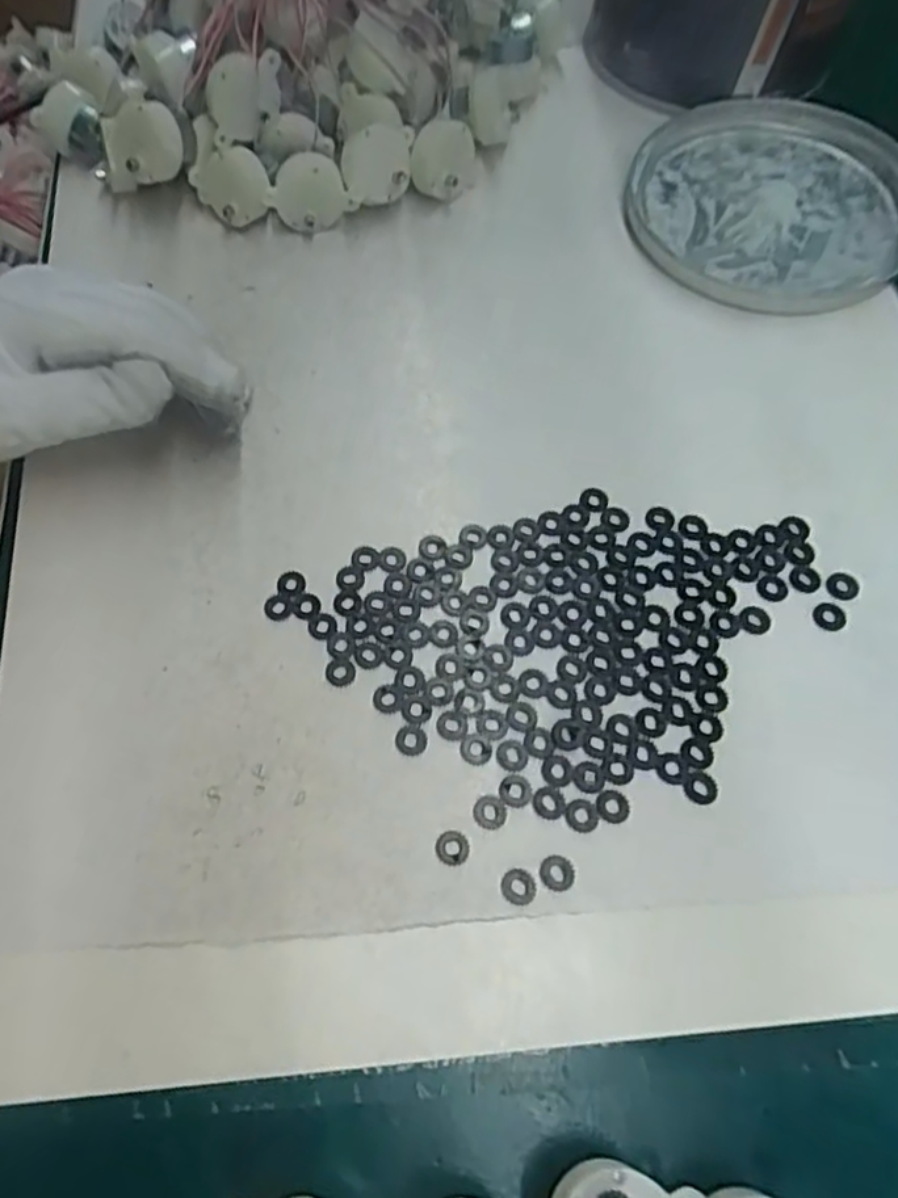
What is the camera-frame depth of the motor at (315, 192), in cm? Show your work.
Opposite edges: (311, 151), (311, 234)
Physical size parallel to the image plane ≈ 3.9 cm
Apparent size = 234 − 151 = 83 px
Focal length ≈ 760 px
Depth = focal length × physical size ÷ apparent size = 760 × 3.9 ÷ 83 = 35.7 cm
